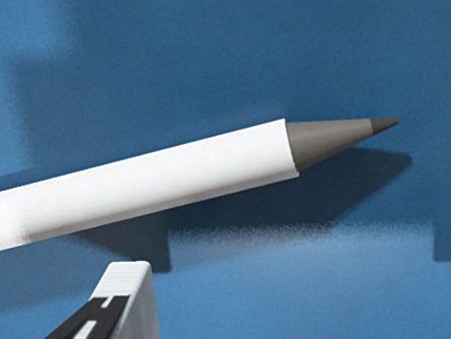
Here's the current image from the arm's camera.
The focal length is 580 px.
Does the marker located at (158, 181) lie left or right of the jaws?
left
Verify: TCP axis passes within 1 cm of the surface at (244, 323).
No
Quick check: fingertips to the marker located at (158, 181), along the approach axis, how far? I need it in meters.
That'd be 0.007 m.
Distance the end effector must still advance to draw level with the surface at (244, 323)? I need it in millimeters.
The surface at (244, 323) is 20 mm ahead.
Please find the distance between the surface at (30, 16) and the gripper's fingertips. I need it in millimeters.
About 81 mm.
